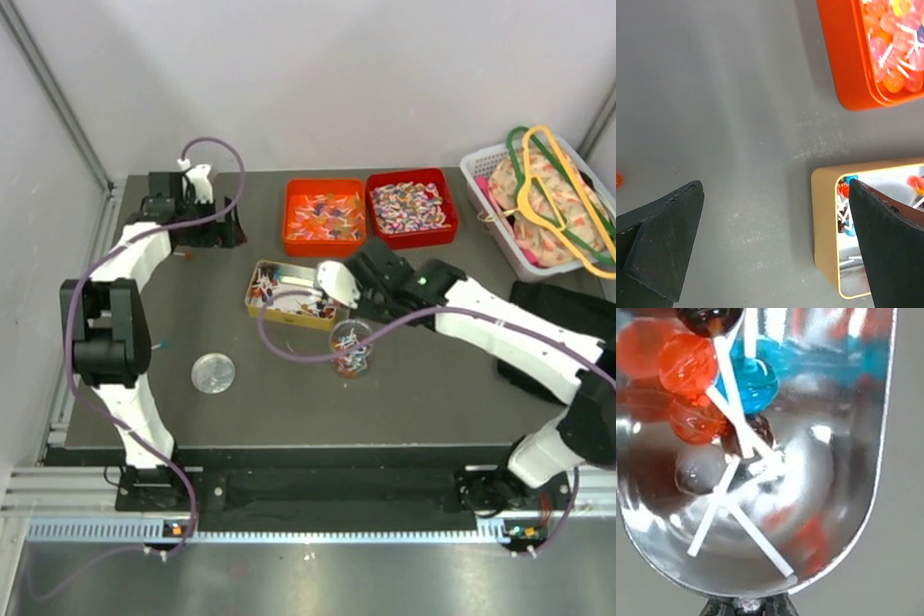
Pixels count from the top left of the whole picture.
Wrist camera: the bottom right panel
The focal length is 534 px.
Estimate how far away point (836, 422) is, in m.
0.119
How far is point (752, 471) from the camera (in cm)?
11.7
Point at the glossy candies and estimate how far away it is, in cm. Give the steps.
Pixel: (688, 359)
Edges: (676, 393), (698, 338)
Span in pixels = sqrt((698 - 676)^2 + (393 - 338)^2) = 59 px
Physical span: about 1.2 cm
Distance from the camera = focal length * physical span / span in pixels = 534 * 1.2 / 59 = 10.9 cm
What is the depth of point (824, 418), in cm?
11.9
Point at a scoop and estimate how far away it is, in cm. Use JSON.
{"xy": [746, 469], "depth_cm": 11.7}
